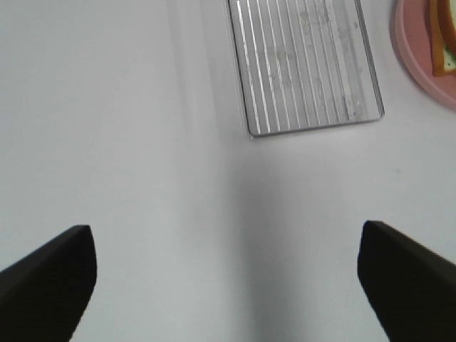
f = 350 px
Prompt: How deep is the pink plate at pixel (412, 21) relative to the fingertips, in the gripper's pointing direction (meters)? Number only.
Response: 0.329

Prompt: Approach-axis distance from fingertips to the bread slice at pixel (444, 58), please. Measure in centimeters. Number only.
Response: 28.6

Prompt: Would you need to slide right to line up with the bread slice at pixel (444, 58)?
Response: yep

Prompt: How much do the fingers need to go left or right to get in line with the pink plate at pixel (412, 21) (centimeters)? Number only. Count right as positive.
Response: 21.7

